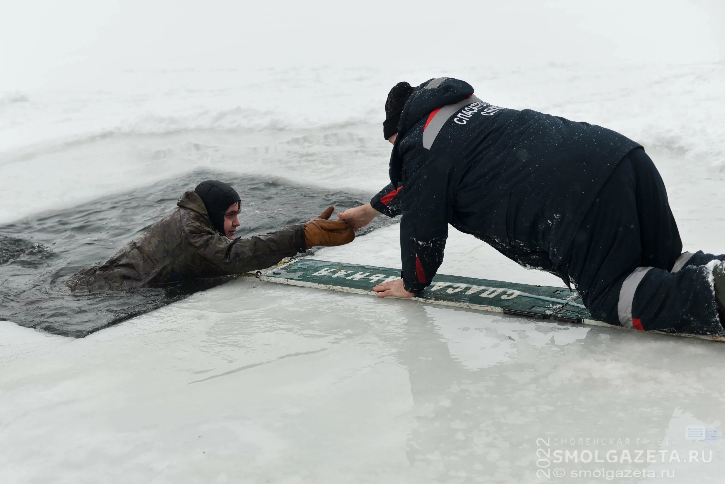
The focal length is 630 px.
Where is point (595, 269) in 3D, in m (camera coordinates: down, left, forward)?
(0.10, -0.87, 2.38)

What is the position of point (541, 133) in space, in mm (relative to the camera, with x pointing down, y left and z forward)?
(-421, -695, 2461)

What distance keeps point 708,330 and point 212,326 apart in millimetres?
2080

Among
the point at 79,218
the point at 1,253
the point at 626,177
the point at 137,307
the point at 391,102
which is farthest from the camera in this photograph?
the point at 79,218

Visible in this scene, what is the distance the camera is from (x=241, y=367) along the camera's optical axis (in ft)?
8.16

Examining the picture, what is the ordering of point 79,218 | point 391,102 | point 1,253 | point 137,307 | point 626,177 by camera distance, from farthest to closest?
point 79,218 > point 1,253 > point 137,307 > point 391,102 > point 626,177

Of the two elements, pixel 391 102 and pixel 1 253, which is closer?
pixel 391 102

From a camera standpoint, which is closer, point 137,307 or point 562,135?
point 562,135

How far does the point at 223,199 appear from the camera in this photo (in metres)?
3.63

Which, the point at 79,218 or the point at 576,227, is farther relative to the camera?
the point at 79,218

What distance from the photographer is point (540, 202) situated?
2.40 metres

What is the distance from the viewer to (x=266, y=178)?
687 cm

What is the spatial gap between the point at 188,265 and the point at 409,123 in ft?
5.34

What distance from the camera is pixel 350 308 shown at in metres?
3.07

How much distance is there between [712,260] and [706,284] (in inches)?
5.8

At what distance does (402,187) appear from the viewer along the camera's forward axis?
2770mm

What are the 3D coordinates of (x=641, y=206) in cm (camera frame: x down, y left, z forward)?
(-13, -104, 236)

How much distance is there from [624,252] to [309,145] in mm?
6114

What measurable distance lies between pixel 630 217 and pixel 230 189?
2.23 m

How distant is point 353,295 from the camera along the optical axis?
327 centimetres

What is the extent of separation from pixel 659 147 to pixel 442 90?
4390 mm

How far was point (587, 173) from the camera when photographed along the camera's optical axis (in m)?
2.31

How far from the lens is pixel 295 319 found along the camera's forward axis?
298cm
